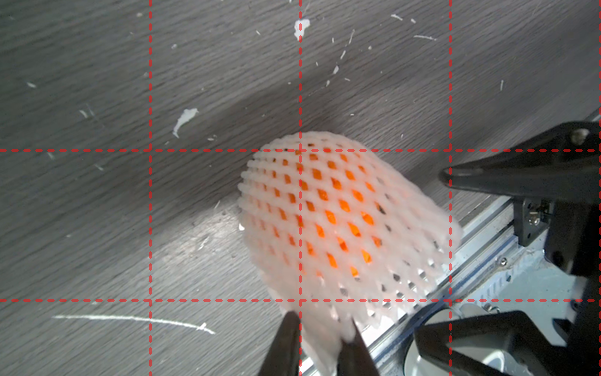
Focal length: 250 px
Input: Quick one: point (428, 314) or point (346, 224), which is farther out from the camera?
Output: Point (428, 314)
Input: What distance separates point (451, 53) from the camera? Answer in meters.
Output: About 0.172m
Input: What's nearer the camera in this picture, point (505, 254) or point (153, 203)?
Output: Point (153, 203)
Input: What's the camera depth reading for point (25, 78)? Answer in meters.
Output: About 0.099m
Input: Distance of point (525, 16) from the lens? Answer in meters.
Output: About 0.190m
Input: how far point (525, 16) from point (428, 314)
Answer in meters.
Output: About 0.260m
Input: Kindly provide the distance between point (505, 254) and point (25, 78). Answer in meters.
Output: About 0.397m
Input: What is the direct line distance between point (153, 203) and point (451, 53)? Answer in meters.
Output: About 0.211m
